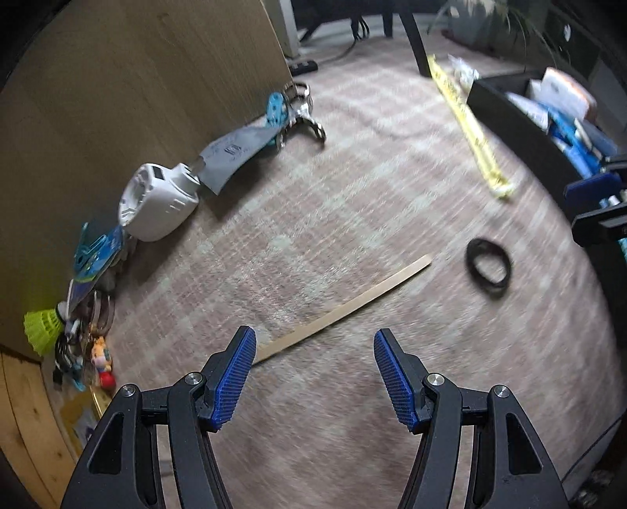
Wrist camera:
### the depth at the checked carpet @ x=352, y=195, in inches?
It's about 6.6 inches away.

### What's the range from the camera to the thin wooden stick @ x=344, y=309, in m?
Looks like 0.146 meters.

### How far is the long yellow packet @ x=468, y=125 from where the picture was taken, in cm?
It's 17.4 centimeters away.

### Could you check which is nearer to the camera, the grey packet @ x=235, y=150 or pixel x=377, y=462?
Pixel x=377, y=462 is nearer the lens.

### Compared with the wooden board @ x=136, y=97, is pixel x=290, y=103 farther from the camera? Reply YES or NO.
YES.

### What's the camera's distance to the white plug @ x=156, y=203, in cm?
The white plug @ x=156, y=203 sits about 15.4 centimeters away.

